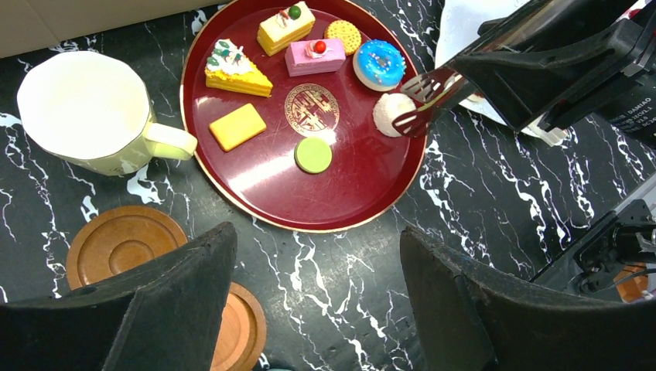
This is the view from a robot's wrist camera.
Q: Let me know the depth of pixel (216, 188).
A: Approximately 37.0 centimeters.
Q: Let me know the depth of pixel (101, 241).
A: Approximately 32.1 centimeters.
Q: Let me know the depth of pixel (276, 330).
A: Approximately 36.9 centimeters.
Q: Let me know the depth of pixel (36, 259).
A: Approximately 31.1 centimeters.
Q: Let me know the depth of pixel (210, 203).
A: Approximately 36.6 centimeters.
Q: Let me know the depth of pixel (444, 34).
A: Approximately 47.8 centimeters.
